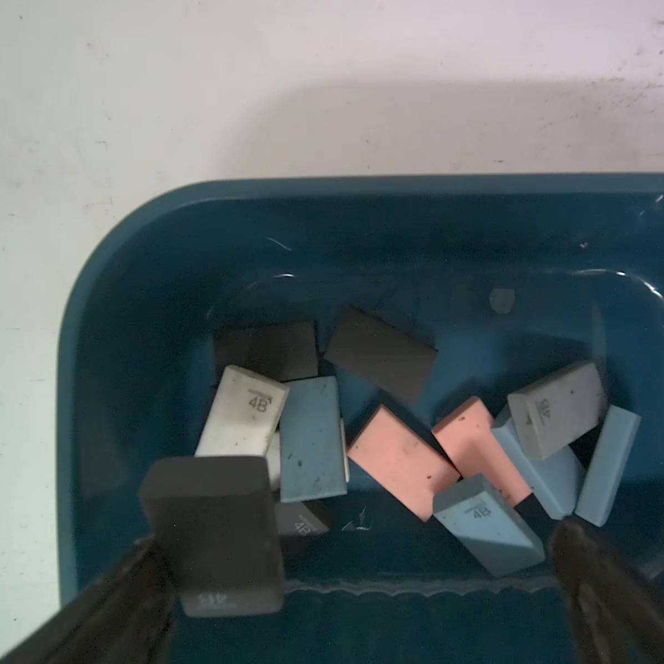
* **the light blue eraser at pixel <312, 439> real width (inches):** 1.0
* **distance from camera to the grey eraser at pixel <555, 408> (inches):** 5.8
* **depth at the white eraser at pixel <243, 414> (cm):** 14.2
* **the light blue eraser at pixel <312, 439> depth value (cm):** 14.9
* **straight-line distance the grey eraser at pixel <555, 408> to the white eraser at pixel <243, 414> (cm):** 12.2
